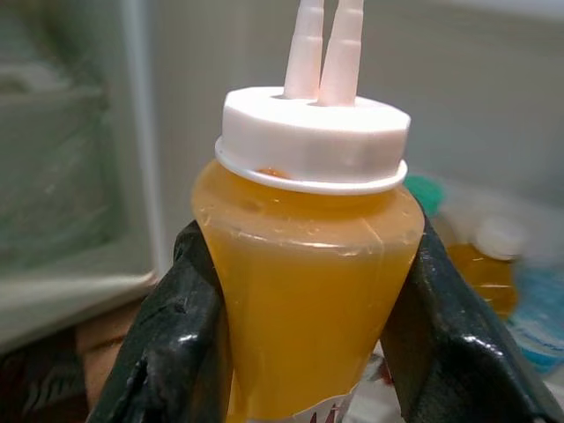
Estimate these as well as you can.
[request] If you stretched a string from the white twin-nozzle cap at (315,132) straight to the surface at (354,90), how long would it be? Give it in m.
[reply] 0.013
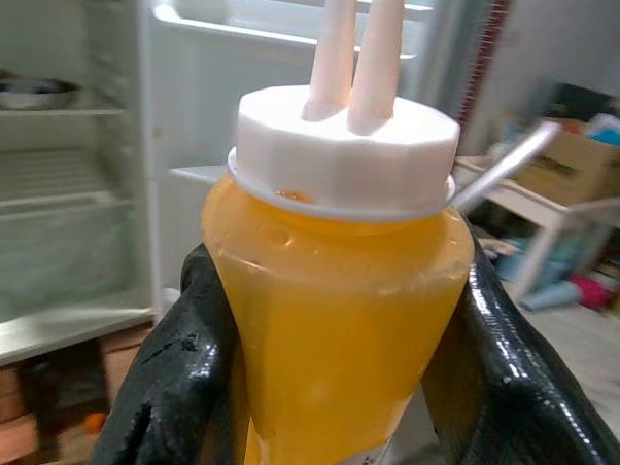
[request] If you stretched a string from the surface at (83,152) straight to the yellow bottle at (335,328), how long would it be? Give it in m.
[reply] 1.004
